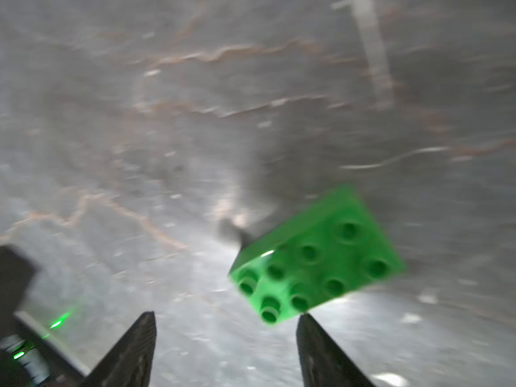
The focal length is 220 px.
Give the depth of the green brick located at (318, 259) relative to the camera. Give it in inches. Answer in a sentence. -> The camera sees the green brick located at (318, 259) at a depth of 3.4 in.
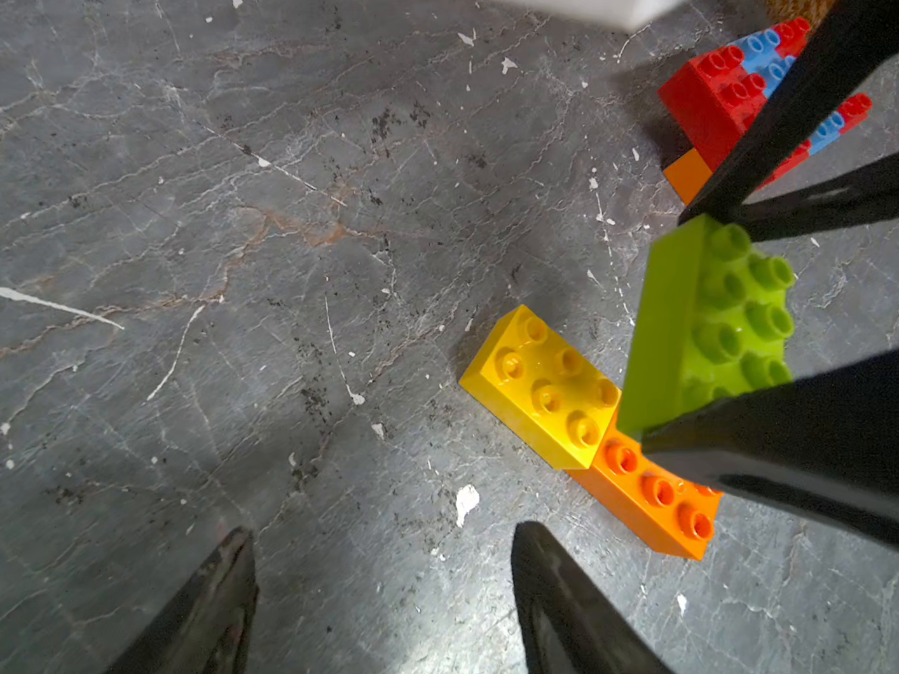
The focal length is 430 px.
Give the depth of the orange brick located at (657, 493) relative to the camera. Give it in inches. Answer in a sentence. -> The camera sees the orange brick located at (657, 493) at a depth of 6.0 in.
